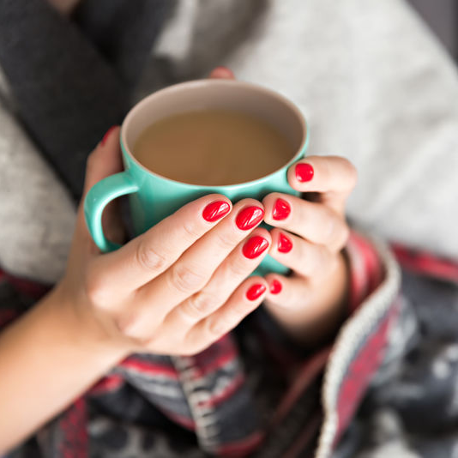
Question: The mug handle at (100, 203) — how wide is it in reality?
Answer: 0.9 in.

Question: Next: overall length of the mug rim at (215, 83).
Answer: 3.6 in.

Question: What is the depth value of the mug handle at (100, 203)?
Answer: 16.9 in.

